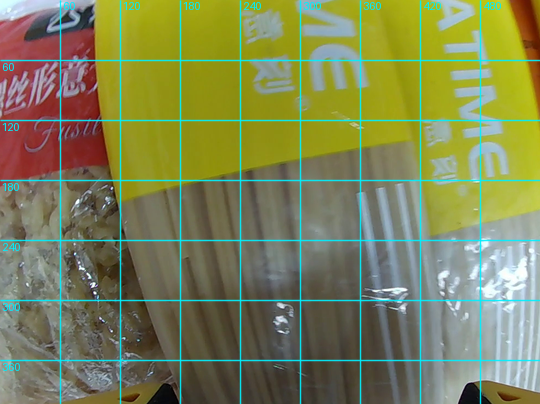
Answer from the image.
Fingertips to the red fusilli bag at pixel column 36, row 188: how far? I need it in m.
0.093 m

